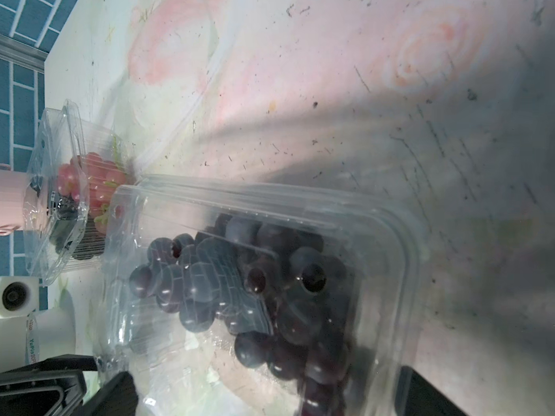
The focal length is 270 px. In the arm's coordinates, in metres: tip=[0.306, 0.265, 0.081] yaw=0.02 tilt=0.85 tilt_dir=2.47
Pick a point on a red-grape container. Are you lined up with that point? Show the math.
Red-grape container: at (77, 171)
Where the gripper would land if lowered straight down: (339, 329)
Gap right in the picture ≈ -0.236 m
Gap up in the picture ≈ 0.105 m
Picture right, in the arm's axes = (cos(yaw), sin(yaw)) = (cos(0.02), sin(0.02)) = (1.000, 0.020)
Picture up, in the arm's axes = (-sin(yaw), cos(yaw)) = (-0.020, 1.000)
Move = gap right × picture right + gap up × picture up = -0.236 × (1.000, 0.020) + 0.105 × (-0.020, 1.000) = (-0.238, 0.100) m
New position = tip + move = (0.306, 0.265) + (-0.238, 0.100) = (0.068, 0.365) m
Length of the move = √((-0.238)² + 0.100²) = 0.258 m
Lined up (within 0.02 m)? 0.258 ≥ 0.02, so no
